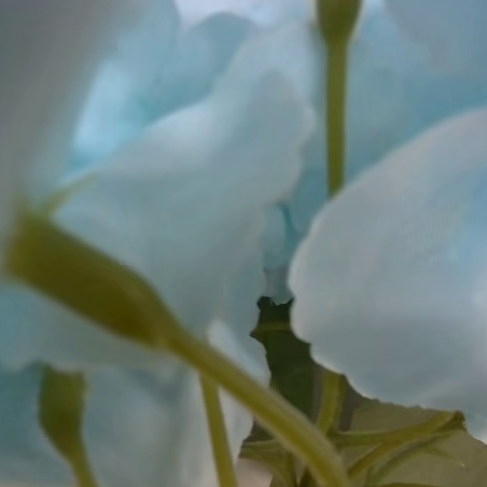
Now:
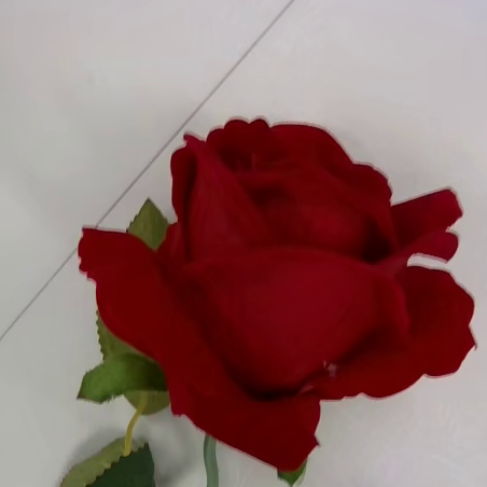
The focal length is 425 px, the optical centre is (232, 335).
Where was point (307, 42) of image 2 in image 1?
out of view
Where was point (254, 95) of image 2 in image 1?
out of view
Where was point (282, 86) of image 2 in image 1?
out of view
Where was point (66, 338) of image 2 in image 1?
out of view
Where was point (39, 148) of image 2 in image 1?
out of view
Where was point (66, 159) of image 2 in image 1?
out of view
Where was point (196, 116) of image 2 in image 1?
out of view
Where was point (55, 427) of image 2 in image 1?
out of view
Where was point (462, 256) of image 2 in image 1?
out of view
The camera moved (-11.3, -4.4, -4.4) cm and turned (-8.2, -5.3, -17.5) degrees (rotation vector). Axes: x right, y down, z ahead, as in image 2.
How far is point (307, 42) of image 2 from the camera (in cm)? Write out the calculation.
Same point in image 1: out of view, so can't triangulate
Depth by eye ≈ 12.4 cm
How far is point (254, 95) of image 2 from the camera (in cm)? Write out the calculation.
Same point in image 1: out of view, so can't triangulate
Depth by eye ≈ 13.0 cm
